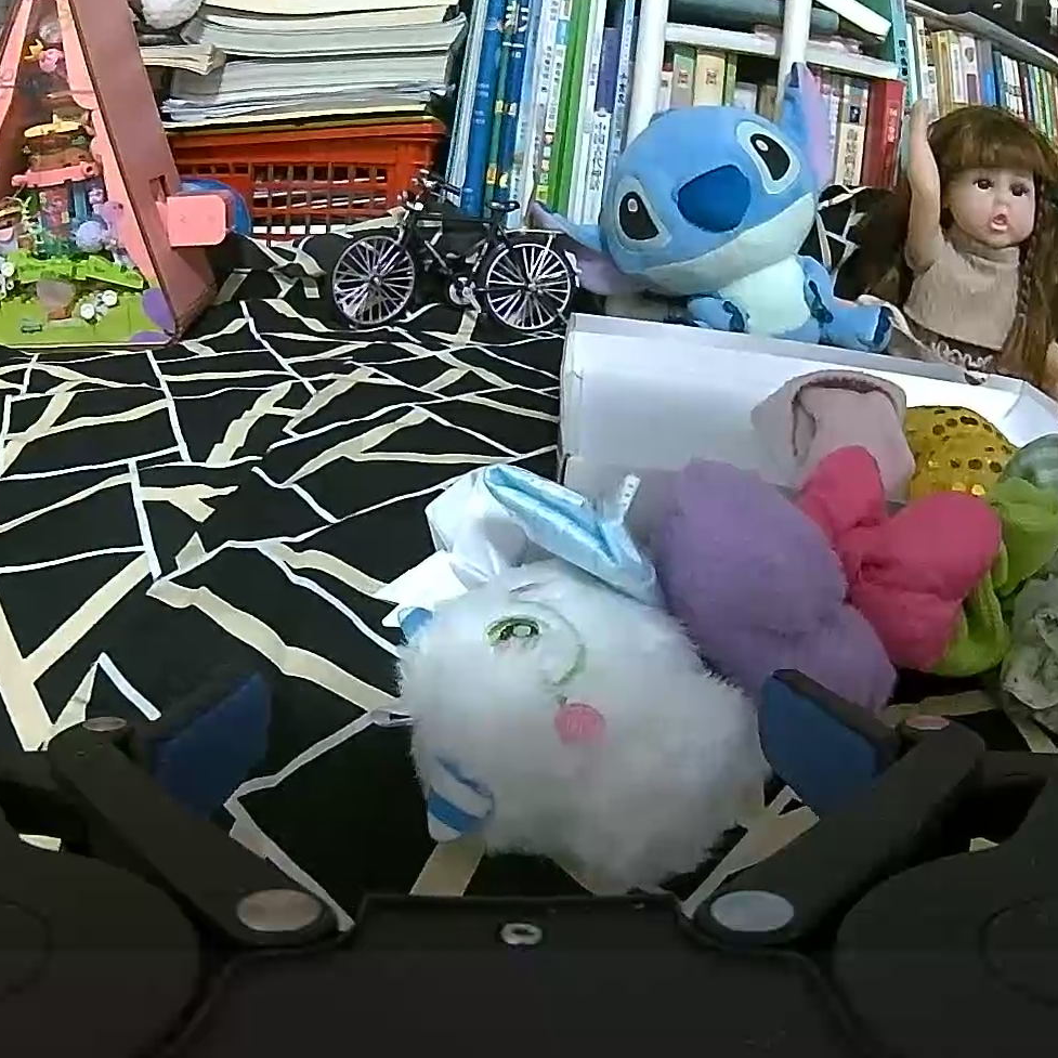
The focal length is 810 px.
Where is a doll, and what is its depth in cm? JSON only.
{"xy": [979, 240], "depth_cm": 50.3}
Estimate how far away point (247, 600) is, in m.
0.230
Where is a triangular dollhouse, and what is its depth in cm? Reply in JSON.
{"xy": [70, 235], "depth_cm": 44.9}
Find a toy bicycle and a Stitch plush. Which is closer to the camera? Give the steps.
Toy bicycle: pixel (449, 256), depth ≈ 56.7 cm
Stitch plush: pixel (708, 201), depth ≈ 47.8 cm
Compare the depths: 47.8 < 56.7
Closer to the camera: Stitch plush
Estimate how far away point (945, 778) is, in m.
0.076
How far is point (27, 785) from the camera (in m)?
0.074
